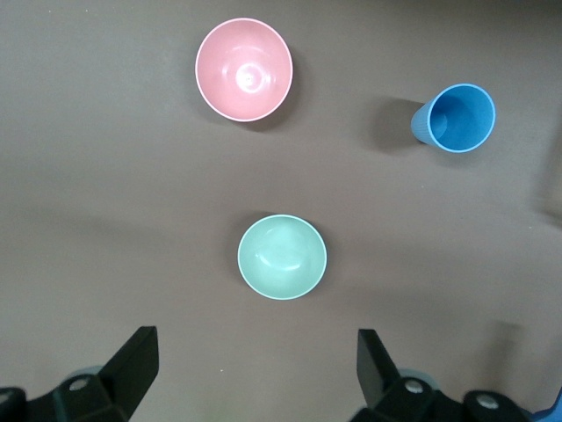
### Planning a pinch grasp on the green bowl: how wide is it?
13.7cm

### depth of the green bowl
56.1cm

